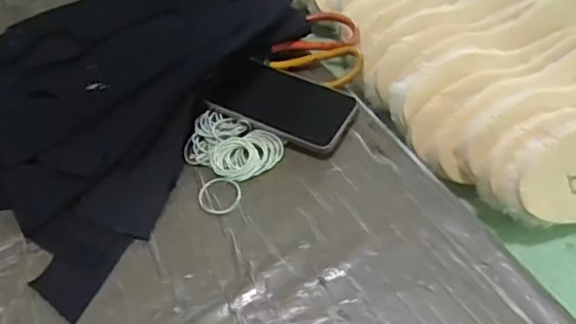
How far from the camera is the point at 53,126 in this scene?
600 millimetres

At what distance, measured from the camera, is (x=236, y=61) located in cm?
63.8

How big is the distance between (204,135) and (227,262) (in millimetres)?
149

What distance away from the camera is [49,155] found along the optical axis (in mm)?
579

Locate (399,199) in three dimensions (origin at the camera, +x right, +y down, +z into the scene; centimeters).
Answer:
(10.2, 3.4, 52.7)

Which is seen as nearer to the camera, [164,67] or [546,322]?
[546,322]

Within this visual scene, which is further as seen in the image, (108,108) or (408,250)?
(108,108)

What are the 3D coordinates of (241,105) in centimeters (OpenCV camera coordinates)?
(-4.9, -5.9, 60.5)

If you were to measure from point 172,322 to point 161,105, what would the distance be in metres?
0.232

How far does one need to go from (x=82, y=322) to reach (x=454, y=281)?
0.315 m

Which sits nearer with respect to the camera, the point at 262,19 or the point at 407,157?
the point at 407,157

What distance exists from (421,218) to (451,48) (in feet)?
0.682

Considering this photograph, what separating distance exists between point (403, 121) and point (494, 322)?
0.721 ft

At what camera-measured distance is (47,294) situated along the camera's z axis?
51.3 centimetres

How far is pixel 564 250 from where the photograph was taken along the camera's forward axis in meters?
0.526

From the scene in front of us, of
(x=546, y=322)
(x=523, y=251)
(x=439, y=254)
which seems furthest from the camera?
(x=523, y=251)

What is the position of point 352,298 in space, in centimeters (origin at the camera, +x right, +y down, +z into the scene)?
(5.3, 11.3, 47.3)

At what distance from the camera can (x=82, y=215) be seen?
0.548 m

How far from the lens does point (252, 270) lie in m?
0.502

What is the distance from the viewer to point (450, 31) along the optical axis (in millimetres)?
628

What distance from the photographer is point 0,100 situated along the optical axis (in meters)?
0.649

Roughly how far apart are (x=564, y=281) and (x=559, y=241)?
4.1 cm

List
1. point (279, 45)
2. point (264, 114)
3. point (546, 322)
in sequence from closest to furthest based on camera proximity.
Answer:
point (546, 322), point (264, 114), point (279, 45)
